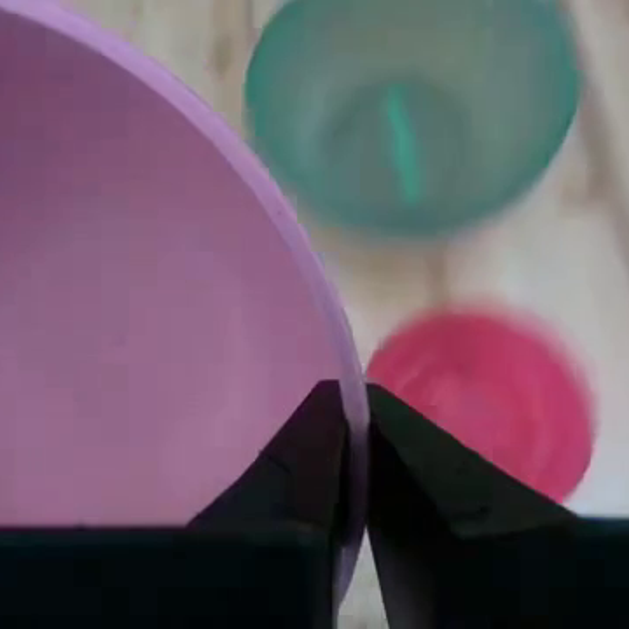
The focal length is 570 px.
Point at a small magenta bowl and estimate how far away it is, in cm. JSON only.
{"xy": [481, 400], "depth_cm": 32.1}
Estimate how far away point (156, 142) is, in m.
0.108
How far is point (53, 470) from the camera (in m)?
0.142
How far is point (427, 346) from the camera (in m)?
0.327
